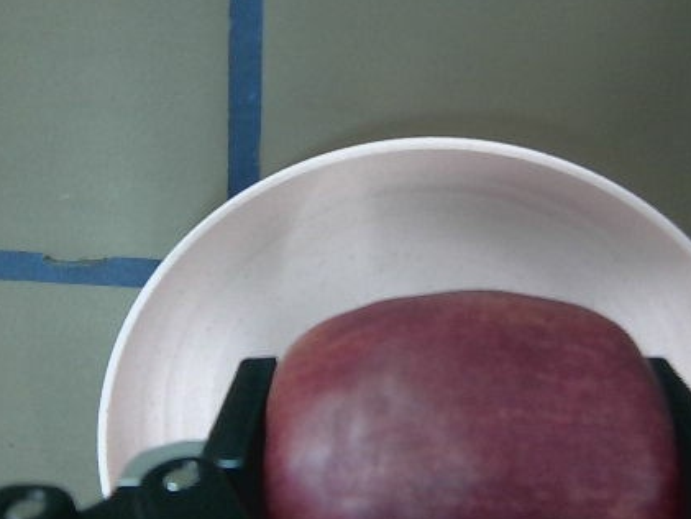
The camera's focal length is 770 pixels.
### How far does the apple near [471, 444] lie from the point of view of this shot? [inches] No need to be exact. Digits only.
4

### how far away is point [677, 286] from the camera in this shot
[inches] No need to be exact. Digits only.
8

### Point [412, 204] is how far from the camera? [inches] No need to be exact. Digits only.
9

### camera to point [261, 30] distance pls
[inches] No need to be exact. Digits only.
9

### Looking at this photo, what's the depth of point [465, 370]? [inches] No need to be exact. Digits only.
5

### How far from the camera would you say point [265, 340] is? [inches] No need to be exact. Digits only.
10

